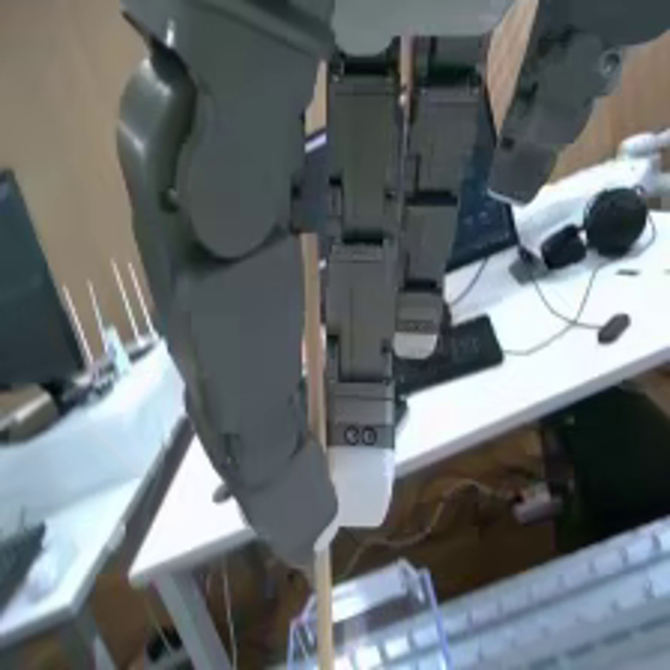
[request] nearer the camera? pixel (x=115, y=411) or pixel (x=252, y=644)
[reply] Pixel (x=115, y=411)
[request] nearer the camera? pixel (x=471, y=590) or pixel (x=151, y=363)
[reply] Pixel (x=151, y=363)
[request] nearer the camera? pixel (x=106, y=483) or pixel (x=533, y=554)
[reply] Pixel (x=106, y=483)
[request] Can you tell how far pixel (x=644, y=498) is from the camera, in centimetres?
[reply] 75.9 cm
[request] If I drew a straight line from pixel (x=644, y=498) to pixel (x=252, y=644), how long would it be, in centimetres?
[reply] 120.5 cm
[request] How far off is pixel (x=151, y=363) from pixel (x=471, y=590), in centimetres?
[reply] 107.6 cm
